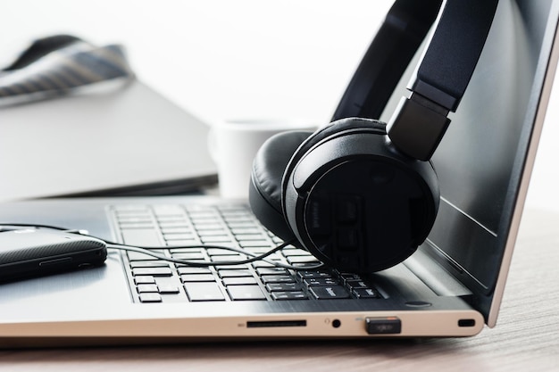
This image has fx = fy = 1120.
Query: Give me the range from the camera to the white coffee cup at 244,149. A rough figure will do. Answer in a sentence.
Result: The white coffee cup at 244,149 sits 787 millimetres from the camera.
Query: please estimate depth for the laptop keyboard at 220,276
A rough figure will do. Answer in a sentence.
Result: The laptop keyboard at 220,276 is at a depth of 534 millimetres.
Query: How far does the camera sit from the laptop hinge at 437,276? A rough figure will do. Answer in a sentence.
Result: The laptop hinge at 437,276 lies at roughly 543 millimetres from the camera.
